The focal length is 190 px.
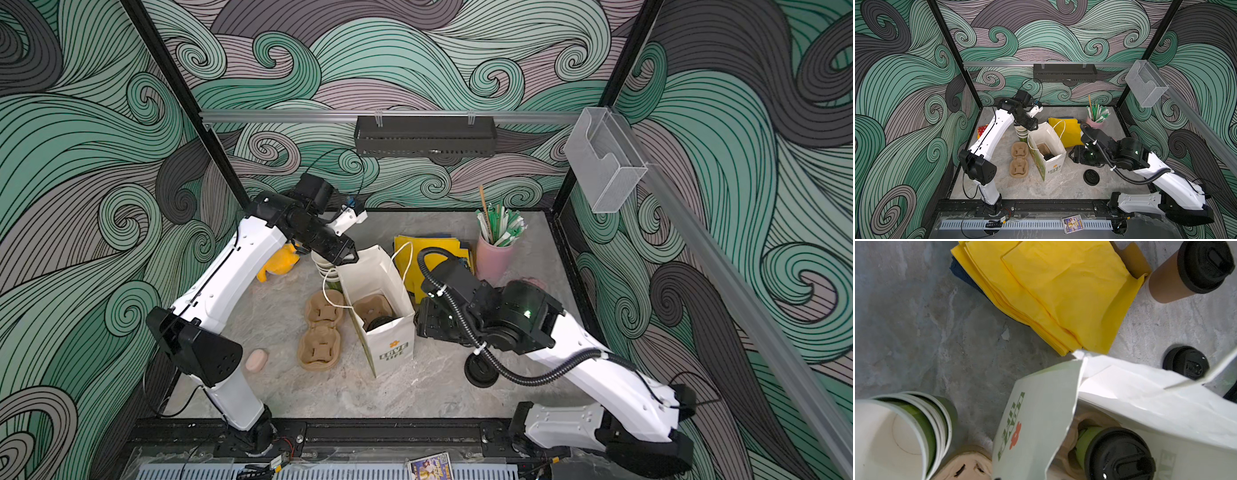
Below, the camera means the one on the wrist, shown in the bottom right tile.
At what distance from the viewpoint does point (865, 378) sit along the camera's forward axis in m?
0.281

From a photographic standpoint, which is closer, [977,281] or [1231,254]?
[977,281]

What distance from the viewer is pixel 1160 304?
43.6 cm

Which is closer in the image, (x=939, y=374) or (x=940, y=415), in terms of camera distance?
(x=940, y=415)

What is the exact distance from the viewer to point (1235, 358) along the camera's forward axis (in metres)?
0.475

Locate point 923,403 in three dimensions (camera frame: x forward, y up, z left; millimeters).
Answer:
(174, -38, 119)

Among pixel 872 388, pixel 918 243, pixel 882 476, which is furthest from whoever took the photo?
pixel 918 243

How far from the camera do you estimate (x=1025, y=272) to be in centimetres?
28.8

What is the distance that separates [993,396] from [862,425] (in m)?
0.186

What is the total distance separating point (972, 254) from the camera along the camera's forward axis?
0.807ft

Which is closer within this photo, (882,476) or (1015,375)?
(882,476)

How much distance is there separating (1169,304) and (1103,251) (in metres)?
0.189

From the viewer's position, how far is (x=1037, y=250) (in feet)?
1.005

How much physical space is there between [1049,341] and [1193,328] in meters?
0.366

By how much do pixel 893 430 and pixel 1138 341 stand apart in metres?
0.437

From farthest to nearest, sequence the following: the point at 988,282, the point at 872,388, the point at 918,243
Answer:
the point at 918,243
the point at 872,388
the point at 988,282

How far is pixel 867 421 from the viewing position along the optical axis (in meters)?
0.160

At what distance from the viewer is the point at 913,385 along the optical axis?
298 millimetres

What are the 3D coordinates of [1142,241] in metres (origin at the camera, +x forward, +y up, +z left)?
(0.439, 0.226, -0.197)

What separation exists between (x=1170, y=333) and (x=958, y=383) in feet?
1.432

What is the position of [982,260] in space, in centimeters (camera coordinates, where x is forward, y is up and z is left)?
(25.4, 12.0, 8.4)

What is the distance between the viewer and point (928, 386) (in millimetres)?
304

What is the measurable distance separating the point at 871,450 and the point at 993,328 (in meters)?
0.231
